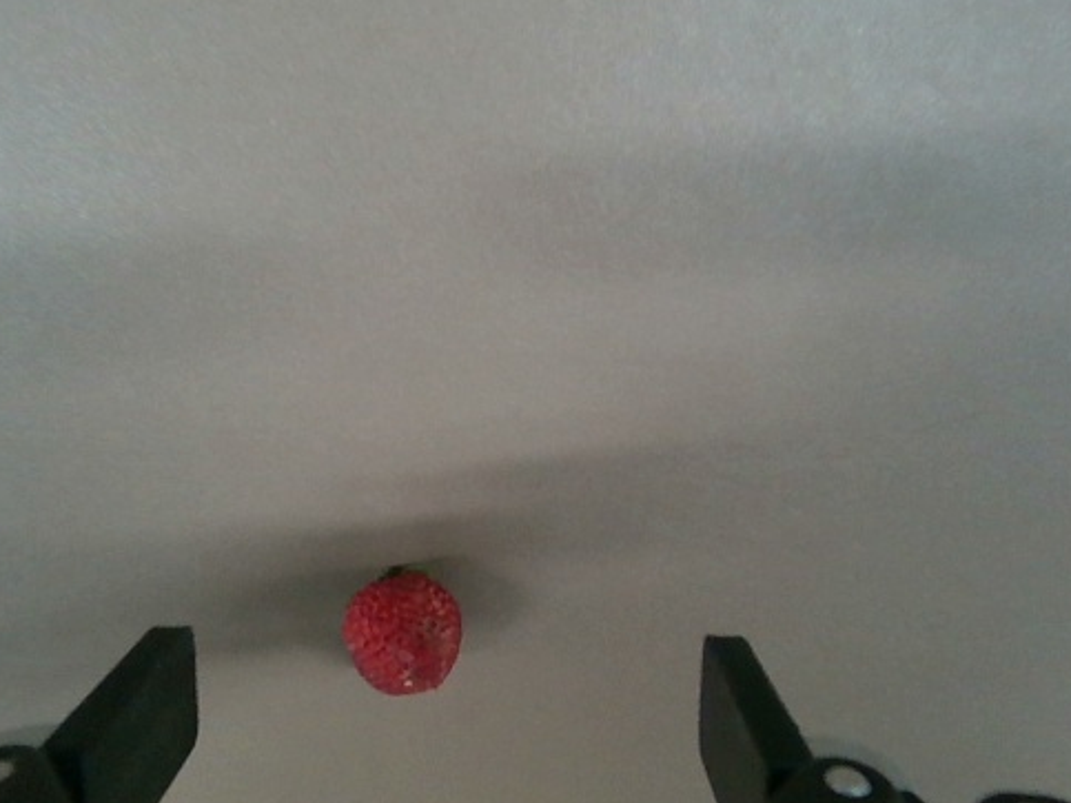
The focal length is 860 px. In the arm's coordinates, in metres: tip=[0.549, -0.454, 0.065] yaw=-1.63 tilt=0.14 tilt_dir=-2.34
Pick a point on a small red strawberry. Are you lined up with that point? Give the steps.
Small red strawberry: pixel (400, 619)
Spot straight below the gripper: (438, 541)
Error right in the image ≈ -0.010 m
Error up in the image ≈ -0.011 m
Image right, in the arm's axes = (cos(yaw), sin(yaw)) = (cos(-1.63), sin(-1.63)) = (-0.059, -0.998)
Image up, in the arm's axes = (-sin(yaw), cos(yaw)) = (0.998, -0.059)
Move = error right × image right + error up × image up = -0.010 × (-0.059, -0.998) + (-0.011) × (0.998, -0.059) = (-0.010, 0.011) m
Goal = tip + move = (0.549, -0.454) + (-0.010, 0.011) = (0.539, -0.443) m
Length of the move = √((-0.010)² + 0.011²) = 0.015 m
Lined up (within 0.02 m)? 0.015 < 0.02, so yes
